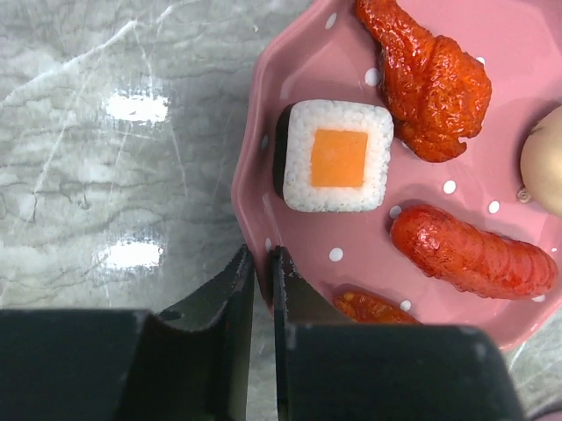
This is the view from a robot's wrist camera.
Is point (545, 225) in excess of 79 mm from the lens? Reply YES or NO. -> YES
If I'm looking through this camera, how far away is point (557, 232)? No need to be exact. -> 185 mm
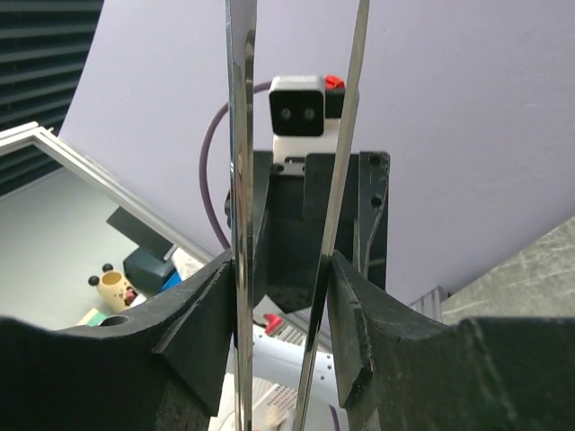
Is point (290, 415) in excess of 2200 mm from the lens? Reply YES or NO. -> NO
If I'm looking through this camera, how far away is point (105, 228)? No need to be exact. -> 2879 mm
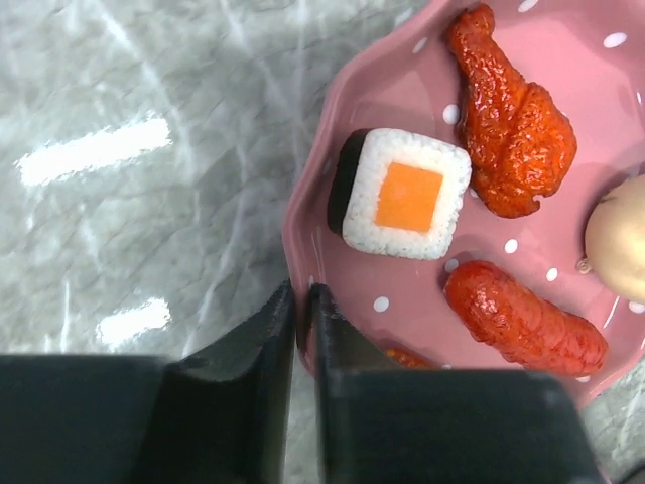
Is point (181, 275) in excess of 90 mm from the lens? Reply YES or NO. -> YES
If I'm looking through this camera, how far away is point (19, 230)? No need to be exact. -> 130 mm
